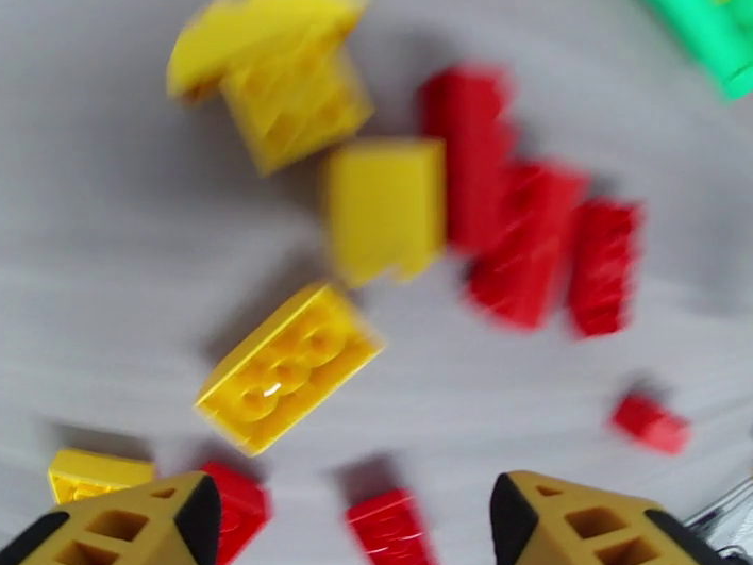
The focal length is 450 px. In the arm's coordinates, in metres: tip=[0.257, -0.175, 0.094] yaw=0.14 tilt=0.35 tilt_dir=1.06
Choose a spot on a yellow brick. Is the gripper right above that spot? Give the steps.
Yellow brick: at (288, 368)
Spot straight below the gripper: (304, 385)
Offset right in the picture ≈ -0.005 m
Offset up in the picture ≈ 0.006 m
Picture right, in the arm's axes = (cos(yaw), sin(yaw)) = (cos(0.14), sin(0.14)) = (0.990, 0.140)
Picture up, in the arm's axes = (-sin(yaw), cos(yaw)) = (-0.140, 0.990)
Move = offset right * picture right + offset up * picture up = -0.005 * (0.990, 0.140) + 0.006 * (-0.140, 0.990) = (-0.006, 0.005) m
Goal = tip + move = (0.257, -0.175) + (-0.006, 0.005) = (0.251, -0.170) m
Length of the move = sqrt((-0.006)^2 + 0.005^2) = 0.008 m
Lined up (within 0.02 m)? 0.008 < 0.02, so yes
